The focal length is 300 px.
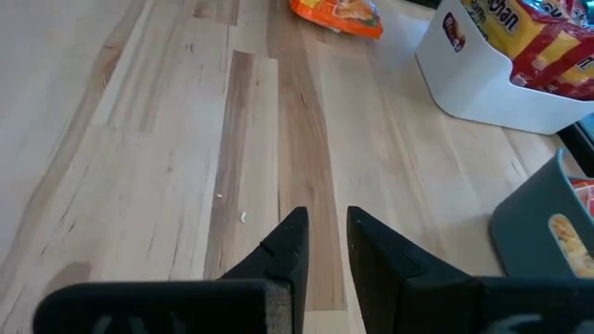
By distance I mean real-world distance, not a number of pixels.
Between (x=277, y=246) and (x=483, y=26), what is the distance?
0.31 m

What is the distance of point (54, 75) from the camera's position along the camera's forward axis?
0.22 meters

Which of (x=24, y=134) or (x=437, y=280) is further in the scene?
(x=24, y=134)

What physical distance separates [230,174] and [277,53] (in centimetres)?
15.5

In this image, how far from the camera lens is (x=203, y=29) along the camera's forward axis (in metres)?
0.29

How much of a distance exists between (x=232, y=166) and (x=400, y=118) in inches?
7.14

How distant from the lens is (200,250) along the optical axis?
17.9cm

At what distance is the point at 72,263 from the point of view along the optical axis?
15.7 centimetres

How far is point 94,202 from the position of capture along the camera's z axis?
0.578 ft

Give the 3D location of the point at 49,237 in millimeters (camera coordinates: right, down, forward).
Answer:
(-137, 37, 160)

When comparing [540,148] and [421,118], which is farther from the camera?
[540,148]

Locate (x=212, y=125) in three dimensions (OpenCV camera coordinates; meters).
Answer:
(-0.070, -0.033, 0.233)

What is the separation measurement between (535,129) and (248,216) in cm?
35.9

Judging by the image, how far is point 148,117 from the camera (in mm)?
220

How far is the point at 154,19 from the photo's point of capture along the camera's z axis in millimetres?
281

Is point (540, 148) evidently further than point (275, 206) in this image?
Yes

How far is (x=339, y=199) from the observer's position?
0.751ft
